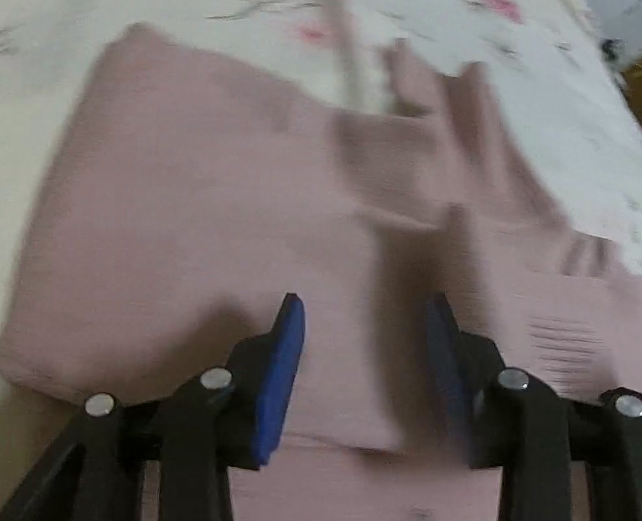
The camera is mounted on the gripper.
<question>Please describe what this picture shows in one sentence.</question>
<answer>A black two-fingered gripper with blue pads is positioned over a pink garment lying on a white cloth with a floral pattern.</answer>
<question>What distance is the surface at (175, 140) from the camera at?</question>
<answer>Approx. 151 mm.</answer>
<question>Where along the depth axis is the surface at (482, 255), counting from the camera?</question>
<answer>Approx. 168 mm.</answer>
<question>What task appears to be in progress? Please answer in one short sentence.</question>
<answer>The gripper appears to be handling or folding a garment.</answer>
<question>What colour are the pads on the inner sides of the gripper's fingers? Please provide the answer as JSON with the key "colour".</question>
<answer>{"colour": "blue"}</answer>
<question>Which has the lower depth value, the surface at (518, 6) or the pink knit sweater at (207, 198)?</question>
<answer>The pink knit sweater at (207, 198).</answer>
